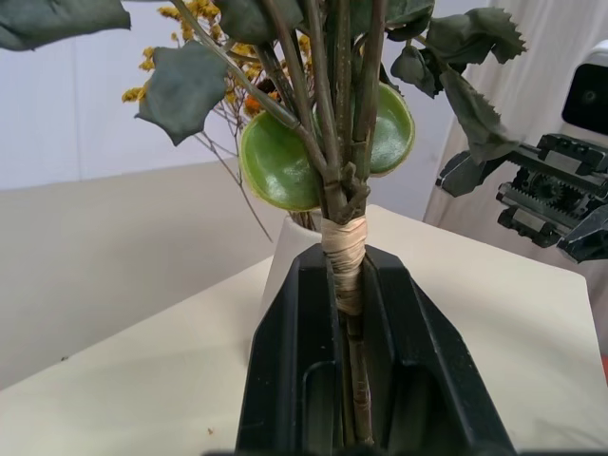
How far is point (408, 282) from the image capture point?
80 mm

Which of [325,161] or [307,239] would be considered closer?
[325,161]

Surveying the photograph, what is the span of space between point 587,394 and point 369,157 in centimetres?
40.6

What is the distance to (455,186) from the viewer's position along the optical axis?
0.686 feet

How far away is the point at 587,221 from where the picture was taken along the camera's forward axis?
16.4 cm

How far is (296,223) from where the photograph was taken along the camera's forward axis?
0.270 m

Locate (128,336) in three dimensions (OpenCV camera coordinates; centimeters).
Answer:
(-15.5, 9.6, 33.1)

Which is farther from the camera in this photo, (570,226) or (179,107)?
(570,226)

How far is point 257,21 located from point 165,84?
3.0cm

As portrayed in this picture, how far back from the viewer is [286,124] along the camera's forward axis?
87mm

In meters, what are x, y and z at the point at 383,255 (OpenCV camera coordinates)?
(0.019, 0.006, 0.091)

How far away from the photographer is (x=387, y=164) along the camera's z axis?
0.093 meters

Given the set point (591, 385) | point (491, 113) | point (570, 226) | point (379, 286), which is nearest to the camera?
point (379, 286)

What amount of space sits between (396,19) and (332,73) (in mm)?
26

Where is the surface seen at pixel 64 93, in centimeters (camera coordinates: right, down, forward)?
(-36.4, -20.8, 56.3)

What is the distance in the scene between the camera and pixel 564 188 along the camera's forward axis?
8.60 inches

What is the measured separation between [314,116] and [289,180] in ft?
0.053

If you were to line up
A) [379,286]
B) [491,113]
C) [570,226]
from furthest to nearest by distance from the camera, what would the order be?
[570,226] > [491,113] > [379,286]

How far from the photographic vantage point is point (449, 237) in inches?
27.63

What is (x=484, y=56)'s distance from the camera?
14.8 cm

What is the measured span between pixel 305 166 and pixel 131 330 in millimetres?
313

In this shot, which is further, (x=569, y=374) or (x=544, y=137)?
(x=569, y=374)

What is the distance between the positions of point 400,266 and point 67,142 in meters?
0.660
